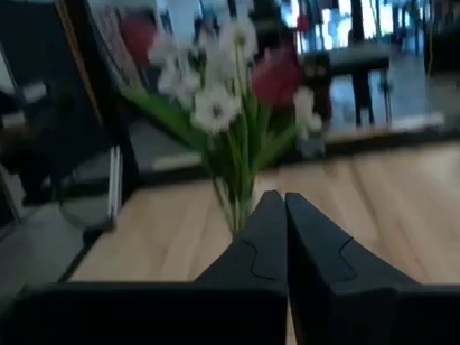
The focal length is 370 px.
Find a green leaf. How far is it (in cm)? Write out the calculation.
Location: (172, 115)
Opposite edges: (136, 89), (205, 141)
Span in pixels = √((205 - 136)² + (141 - 89)²) = 86 px
Real span ≈ 8.4 cm
Depth = focal length · real span / span in pixels = 370 · 8.4 / 86 = 36.1 cm
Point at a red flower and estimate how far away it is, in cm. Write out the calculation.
Location: (138, 29)
Opposite edges: (132, 56), (141, 16)
Span in pixels = √((141 - 132)² + (56 - 16)²) = 41 px
Real span ≈ 3.8 cm
Depth = focal length · real span / span in pixels = 370 · 3.8 / 41 = 34.3 cm
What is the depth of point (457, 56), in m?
4.89
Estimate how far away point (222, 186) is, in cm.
37.9
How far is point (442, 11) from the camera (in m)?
4.80
